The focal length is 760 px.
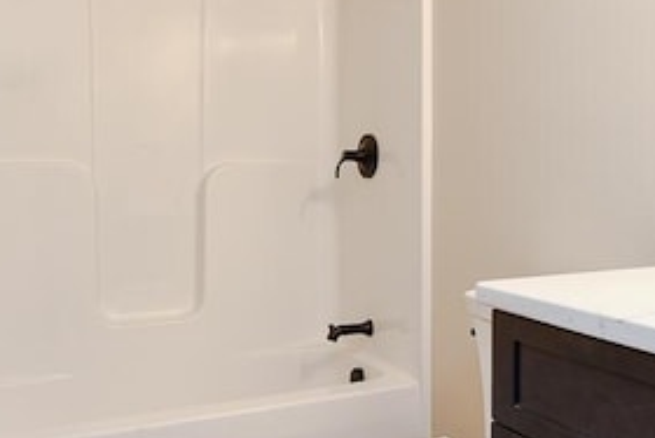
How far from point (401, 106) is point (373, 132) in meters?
0.25

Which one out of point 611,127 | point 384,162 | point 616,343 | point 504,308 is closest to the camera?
point 616,343

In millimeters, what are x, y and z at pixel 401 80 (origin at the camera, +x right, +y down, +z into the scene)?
(255, -463, 2552)

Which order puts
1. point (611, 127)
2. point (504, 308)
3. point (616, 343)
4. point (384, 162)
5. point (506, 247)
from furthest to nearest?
point (384, 162)
point (506, 247)
point (611, 127)
point (504, 308)
point (616, 343)

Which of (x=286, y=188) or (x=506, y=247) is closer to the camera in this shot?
(x=506, y=247)

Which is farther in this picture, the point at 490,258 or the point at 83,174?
the point at 83,174

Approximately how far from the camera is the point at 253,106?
3.02 meters

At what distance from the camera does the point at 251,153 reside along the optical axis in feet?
9.92

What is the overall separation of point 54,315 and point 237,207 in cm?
73

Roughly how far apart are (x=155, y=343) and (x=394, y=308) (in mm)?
906

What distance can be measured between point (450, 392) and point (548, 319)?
1.38 metres

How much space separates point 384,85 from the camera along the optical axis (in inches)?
105

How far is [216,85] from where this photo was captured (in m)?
2.97

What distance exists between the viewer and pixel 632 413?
2.80 feet

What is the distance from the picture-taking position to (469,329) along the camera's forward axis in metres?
2.19

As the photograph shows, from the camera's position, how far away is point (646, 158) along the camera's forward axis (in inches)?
59.9

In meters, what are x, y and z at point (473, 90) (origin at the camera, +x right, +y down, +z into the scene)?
(0.42, -0.37, 2.15)

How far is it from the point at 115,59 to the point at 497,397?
216 centimetres

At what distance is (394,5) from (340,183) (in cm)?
78

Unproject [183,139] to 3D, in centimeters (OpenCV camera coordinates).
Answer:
(-52, -30, 294)

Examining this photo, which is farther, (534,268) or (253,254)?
(253,254)

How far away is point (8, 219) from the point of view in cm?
272

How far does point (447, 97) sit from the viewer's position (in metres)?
2.29
